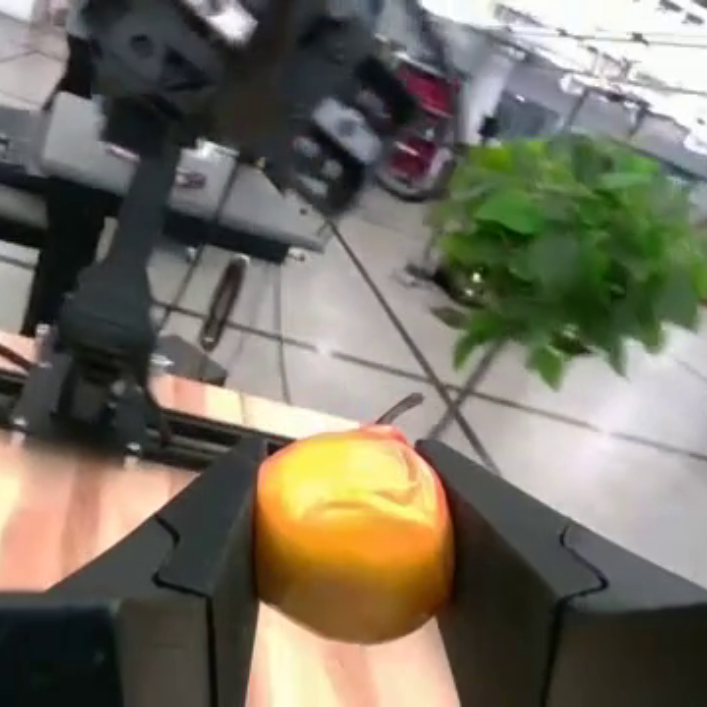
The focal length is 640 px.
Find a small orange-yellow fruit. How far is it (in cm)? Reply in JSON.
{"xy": [354, 535], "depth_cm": 8.4}
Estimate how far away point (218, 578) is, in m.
0.064
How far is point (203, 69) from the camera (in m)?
0.219
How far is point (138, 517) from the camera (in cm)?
57.0
